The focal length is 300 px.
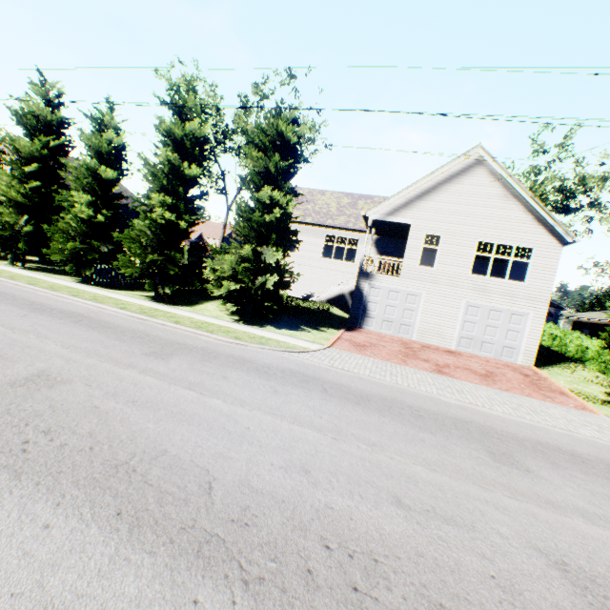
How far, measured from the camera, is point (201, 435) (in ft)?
15.0

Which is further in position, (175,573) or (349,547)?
(349,547)

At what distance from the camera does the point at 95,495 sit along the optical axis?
311 centimetres

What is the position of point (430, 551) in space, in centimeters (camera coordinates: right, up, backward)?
(133, -261, -323)

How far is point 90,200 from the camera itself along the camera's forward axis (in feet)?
57.8

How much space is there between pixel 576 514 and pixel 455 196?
1650 centimetres

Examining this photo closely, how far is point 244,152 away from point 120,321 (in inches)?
1115

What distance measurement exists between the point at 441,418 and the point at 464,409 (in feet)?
5.12

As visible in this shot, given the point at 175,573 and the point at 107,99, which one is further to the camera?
the point at 107,99

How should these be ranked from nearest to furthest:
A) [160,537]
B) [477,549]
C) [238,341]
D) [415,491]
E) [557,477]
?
1. [160,537]
2. [477,549]
3. [415,491]
4. [557,477]
5. [238,341]

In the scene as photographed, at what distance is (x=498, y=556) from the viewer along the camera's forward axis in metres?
3.35

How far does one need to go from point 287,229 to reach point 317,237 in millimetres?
9951

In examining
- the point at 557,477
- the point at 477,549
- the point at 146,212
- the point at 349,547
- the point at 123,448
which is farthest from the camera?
the point at 146,212

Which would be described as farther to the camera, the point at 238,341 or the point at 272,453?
the point at 238,341

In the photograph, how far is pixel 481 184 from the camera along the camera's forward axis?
1697cm

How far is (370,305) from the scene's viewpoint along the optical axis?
18.8m

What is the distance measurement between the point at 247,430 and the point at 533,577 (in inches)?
151

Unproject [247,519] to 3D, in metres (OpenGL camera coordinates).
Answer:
(-0.60, -2.24, -3.17)

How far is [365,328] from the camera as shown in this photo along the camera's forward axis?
1886 centimetres

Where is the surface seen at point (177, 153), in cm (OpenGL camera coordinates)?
(-690, 820, -1655)

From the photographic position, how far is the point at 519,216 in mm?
16484

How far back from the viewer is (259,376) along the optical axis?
764 centimetres

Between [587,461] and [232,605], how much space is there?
7716mm
